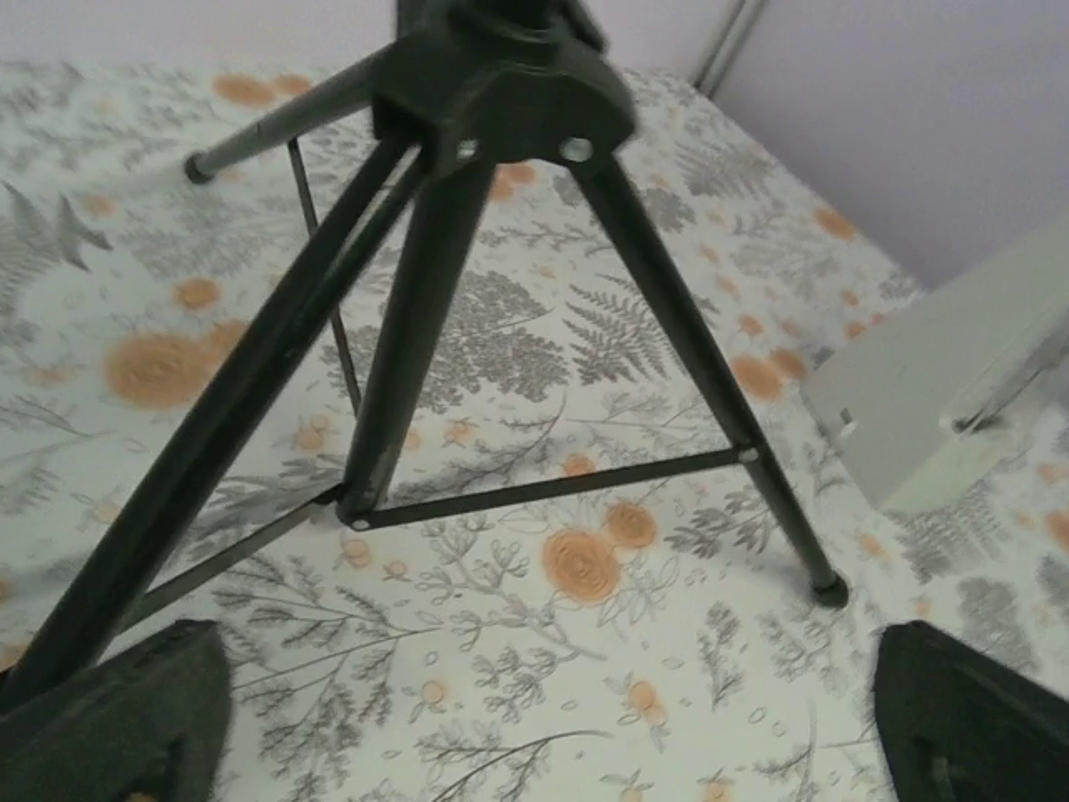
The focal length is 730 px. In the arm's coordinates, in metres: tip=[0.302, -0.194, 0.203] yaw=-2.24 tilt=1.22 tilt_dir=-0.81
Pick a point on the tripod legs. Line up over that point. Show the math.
Tripod legs: pixel (403, 353)
Spot straight below the gripper: below the image
Error right in the image: about -0.021 m
Error up in the image: about 0.120 m
Image right, in the arm's axes = (cos(yaw), sin(yaw)) = (cos(-2.24), sin(-2.24)) = (-0.620, -0.784)
Image up, in the arm's axes = (-sin(yaw), cos(yaw)) = (0.784, -0.620)
Move = error right * image right + error up * image up = -0.021 * (-0.620, -0.784) + 0.120 * (0.784, -0.620) = (0.107, -0.058) m
Target = tip + move = (0.302, -0.194) + (0.107, -0.058) = (0.409, -0.252) m
Length of the move = sqrt(0.107^2 + (-0.058)^2) = 0.122 m
Lined up before the move (within 0.02 m)? 0.122 >= 0.02, so no
